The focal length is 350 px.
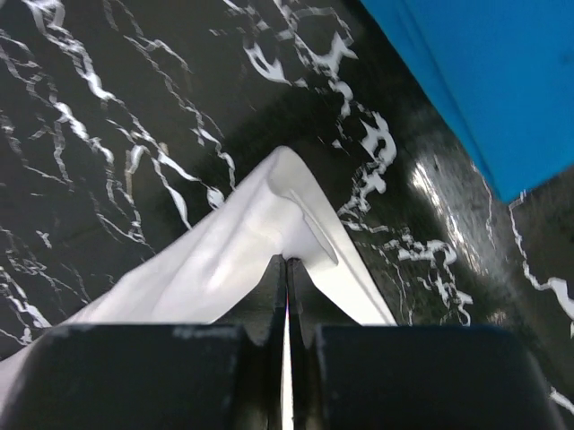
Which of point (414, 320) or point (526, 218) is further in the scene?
point (414, 320)

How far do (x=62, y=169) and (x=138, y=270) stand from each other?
3.59 inches

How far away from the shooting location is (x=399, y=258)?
207 millimetres

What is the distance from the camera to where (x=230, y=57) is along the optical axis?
198 mm

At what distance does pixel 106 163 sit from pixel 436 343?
0.256 m

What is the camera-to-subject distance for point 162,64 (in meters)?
0.209

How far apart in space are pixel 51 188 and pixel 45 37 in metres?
0.104

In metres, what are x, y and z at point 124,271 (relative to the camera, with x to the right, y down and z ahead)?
(-0.127, 0.041, 0.267)

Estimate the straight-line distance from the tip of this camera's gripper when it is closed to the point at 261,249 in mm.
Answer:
64

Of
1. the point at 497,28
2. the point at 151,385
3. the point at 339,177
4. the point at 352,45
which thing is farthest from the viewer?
the point at 339,177

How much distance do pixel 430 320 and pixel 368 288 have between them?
4.3cm

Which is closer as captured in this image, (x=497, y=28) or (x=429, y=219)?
(x=497, y=28)

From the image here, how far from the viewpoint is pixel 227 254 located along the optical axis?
0.222m

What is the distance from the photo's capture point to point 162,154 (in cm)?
22.8

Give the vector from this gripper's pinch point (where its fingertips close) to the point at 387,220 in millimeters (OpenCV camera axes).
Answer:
(58, -18, 53)

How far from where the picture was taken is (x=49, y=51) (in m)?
0.226

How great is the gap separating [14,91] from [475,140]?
0.292m

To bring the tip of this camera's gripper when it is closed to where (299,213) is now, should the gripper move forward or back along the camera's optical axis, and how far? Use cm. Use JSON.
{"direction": "forward", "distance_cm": 5.2}

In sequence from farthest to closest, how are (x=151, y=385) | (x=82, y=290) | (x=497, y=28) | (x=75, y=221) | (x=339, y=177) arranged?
(x=82, y=290) > (x=75, y=221) > (x=339, y=177) > (x=497, y=28) > (x=151, y=385)

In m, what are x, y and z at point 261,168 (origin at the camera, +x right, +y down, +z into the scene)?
(-0.018, -0.030, 0.211)

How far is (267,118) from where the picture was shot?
0.203 m

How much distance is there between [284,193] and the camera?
0.203 metres

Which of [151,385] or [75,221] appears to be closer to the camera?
[151,385]

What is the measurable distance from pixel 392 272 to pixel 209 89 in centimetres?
15.4

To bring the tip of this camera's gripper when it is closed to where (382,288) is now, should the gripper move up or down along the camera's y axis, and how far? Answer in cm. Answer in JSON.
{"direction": "down", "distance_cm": 2.4}

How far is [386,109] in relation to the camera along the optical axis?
0.185 metres

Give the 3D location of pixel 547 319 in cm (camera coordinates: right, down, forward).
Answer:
(14.4, 5.7, 19.5)
